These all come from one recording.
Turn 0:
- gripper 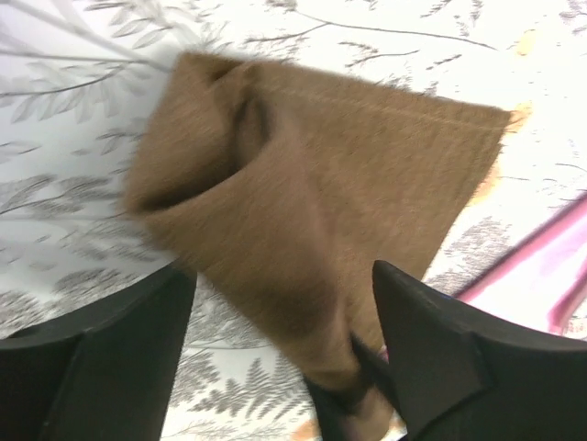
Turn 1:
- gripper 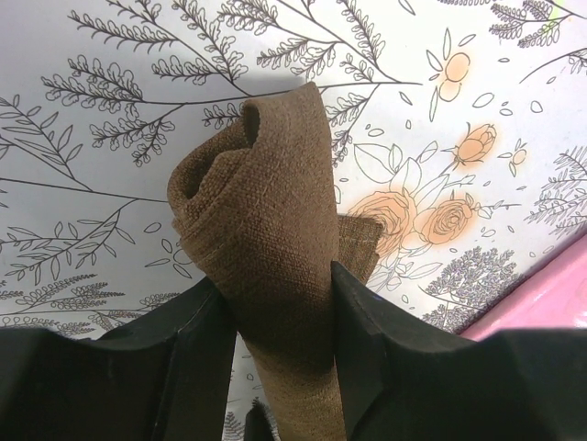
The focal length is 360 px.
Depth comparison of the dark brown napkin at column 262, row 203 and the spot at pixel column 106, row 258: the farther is the spot at pixel column 106, row 258.
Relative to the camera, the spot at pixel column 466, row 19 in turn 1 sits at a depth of 0.123 m.
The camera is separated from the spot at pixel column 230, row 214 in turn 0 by 0.114 m.
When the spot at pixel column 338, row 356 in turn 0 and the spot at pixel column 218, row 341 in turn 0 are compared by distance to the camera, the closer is the spot at pixel column 338, row 356 in turn 0.
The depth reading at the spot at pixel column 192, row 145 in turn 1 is 0.118 m.
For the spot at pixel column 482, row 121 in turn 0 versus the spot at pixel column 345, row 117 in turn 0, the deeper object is the spot at pixel column 482, row 121 in turn 0.
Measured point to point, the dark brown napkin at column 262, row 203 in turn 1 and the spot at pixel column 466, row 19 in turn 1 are 0.098 m apart.
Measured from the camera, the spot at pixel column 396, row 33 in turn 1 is 0.119 m away.
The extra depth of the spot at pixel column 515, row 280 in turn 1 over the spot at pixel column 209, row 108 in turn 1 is 0.112 m.
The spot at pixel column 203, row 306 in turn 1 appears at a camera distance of 0.093 m.
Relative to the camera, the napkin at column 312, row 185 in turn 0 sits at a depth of 0.147 m.
